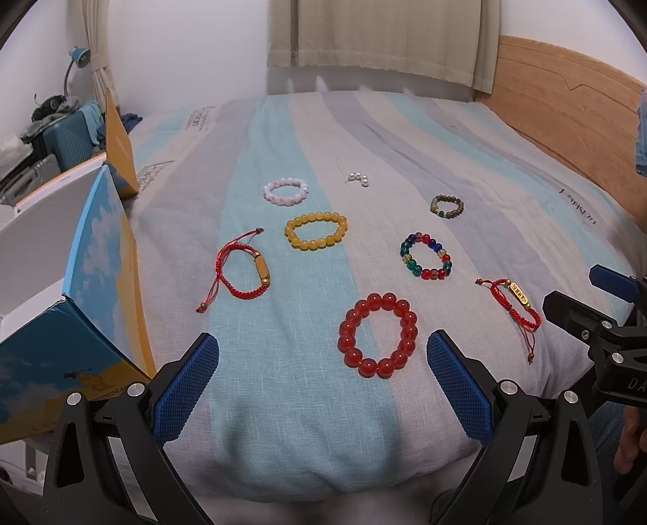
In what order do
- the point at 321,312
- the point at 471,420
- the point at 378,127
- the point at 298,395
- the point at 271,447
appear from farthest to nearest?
1. the point at 378,127
2. the point at 321,312
3. the point at 298,395
4. the point at 271,447
5. the point at 471,420

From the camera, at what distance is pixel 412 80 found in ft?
3.538

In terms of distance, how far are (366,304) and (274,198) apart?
0.650 feet

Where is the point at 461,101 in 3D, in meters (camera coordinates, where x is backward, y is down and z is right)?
(-1.165, -0.966, 0.824)

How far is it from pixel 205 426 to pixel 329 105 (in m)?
1.048

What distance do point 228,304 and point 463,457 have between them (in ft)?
0.799

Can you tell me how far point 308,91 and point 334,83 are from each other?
13.6cm

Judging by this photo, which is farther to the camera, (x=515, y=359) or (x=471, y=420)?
(x=515, y=359)

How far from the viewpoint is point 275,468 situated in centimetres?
13.3

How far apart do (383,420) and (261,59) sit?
133.9 centimetres

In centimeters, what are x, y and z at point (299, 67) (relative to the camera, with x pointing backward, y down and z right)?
(-97.4, -93.5, -11.4)

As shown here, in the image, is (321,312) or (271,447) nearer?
(271,447)

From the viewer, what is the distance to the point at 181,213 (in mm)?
324

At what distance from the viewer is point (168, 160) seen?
0.538 m

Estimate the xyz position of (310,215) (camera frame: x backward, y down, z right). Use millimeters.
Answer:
(-306, -56, -15)

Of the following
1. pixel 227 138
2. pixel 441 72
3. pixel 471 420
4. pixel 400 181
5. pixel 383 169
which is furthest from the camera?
pixel 441 72

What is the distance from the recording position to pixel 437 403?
0.159 m

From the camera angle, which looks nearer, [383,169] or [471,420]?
[471,420]

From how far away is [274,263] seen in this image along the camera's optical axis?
25.9cm

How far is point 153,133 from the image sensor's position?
0.777 metres

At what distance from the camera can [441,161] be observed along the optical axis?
19.94 inches

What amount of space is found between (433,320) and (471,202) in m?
0.257

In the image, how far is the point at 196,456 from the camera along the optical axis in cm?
12.9
